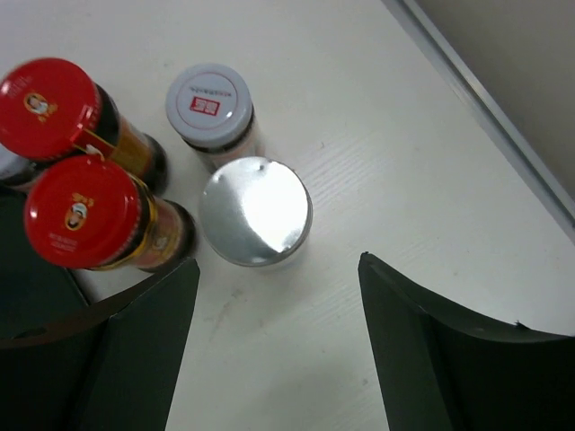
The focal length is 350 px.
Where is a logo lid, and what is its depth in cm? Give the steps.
Location: (208, 97)
Edges: (182, 73), (239, 140)
Apparent span = √((239 - 182)² + (140 - 73)²) = 88 px
True span ≈ 6.4 cm
Distance from the camera = focal length · true span / apparent span = 350 · 6.4 / 88 = 25.5 cm
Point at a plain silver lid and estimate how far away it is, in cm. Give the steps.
Location: (256, 211)
Edges: (199, 211), (311, 211)
Apparent span = 311 - 199 = 112 px
True span ≈ 6.0 cm
Distance from the camera = focal length · true span / apparent span = 350 · 6.0 / 112 = 18.8 cm
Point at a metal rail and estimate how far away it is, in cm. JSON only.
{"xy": [490, 108], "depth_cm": 35.2}
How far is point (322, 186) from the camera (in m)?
0.336
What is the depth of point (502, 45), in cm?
34.1
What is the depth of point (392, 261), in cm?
32.2
